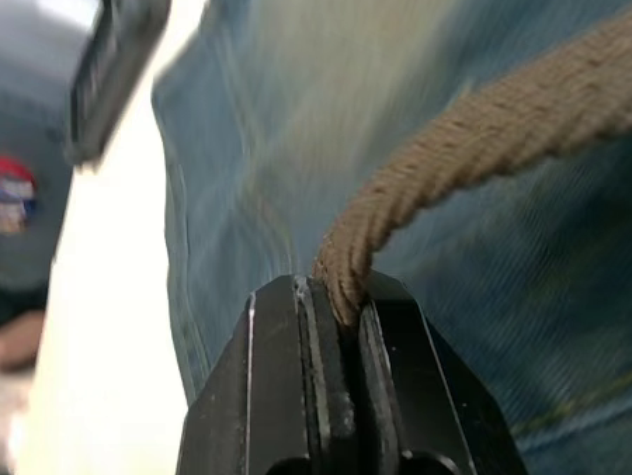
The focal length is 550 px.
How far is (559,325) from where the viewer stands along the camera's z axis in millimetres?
93

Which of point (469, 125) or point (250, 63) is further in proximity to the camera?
point (250, 63)

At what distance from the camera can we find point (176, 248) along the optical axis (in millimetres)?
289

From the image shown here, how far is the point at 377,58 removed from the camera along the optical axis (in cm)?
16.9

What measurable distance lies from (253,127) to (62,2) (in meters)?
0.681

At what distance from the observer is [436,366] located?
69 mm

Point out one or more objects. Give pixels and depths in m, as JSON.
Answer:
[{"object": "woven strap", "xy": [527, 124], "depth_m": 0.072}]

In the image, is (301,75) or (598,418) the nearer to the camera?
(598,418)

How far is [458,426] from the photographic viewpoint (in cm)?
6.1

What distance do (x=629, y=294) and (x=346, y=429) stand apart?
5.5cm

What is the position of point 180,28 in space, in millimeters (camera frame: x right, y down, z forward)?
(-105, -162, 430)

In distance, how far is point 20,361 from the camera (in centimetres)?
85.9

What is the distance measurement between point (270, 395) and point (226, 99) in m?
0.242

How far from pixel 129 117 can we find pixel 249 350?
0.497 metres

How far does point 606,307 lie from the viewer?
0.088m

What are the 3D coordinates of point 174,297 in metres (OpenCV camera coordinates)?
(-0.070, 0.029, 0.267)

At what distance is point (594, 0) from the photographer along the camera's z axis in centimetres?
10.3

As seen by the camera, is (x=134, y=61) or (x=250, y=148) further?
(x=134, y=61)
